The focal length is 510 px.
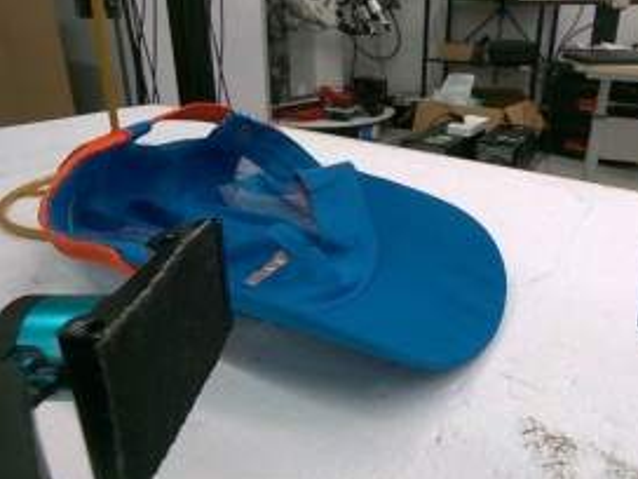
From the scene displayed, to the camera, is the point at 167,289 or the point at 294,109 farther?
the point at 294,109

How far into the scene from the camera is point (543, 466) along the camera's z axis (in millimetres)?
153

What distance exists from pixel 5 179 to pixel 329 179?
0.282m

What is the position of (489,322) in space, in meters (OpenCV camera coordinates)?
(0.076, 0.037, 0.221)

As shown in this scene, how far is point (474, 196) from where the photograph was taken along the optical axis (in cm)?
36.4

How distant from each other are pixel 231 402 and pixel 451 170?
11.82 inches

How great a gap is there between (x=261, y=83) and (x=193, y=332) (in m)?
2.777

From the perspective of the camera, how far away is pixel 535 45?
9.130 feet

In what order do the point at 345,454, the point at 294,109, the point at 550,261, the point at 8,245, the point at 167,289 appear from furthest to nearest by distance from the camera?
the point at 294,109 > the point at 8,245 > the point at 550,261 > the point at 345,454 > the point at 167,289

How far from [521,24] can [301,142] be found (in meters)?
3.155

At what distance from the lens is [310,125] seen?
9.841ft

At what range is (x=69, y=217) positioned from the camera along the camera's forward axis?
276mm

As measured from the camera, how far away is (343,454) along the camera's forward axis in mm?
165

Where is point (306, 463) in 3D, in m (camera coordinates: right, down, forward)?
(-0.003, 0.070, 0.162)

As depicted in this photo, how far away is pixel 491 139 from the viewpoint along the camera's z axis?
5.835 feet

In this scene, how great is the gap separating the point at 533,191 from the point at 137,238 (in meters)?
0.276

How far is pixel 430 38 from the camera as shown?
11.158 ft

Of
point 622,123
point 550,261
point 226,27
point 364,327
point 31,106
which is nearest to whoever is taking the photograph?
point 364,327

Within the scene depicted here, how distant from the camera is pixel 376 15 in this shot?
10.082 ft

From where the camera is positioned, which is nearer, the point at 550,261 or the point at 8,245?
the point at 550,261

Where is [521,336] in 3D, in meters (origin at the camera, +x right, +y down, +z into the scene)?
(0.088, 0.042, 0.212)

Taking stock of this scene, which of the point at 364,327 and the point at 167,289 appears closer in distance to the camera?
the point at 167,289

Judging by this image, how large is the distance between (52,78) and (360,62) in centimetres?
228.5
